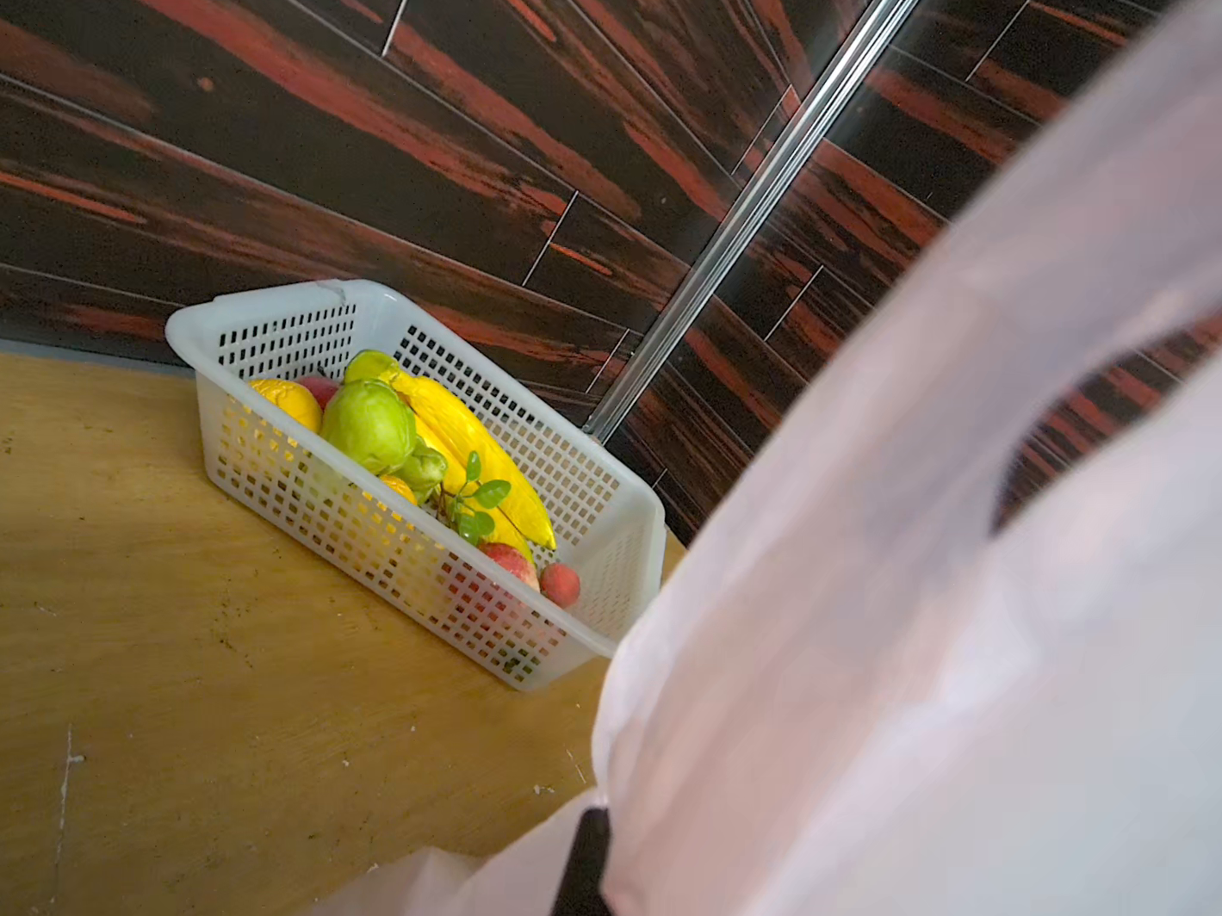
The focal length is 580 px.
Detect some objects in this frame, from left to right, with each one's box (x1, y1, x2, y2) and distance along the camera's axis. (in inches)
1. white plastic basket: [166, 281, 664, 690]; 23.2 in
2. yellow fruit: [251, 379, 321, 433]; 15.3 in
3. green fruit: [320, 380, 419, 475]; 14.8 in
4. green fruit: [344, 350, 401, 384]; 17.0 in
5. yellow fruit: [387, 372, 556, 549]; 19.9 in
6. green fruit: [396, 437, 449, 503]; 17.2 in
7. small red fruit: [540, 563, 580, 608]; 20.0 in

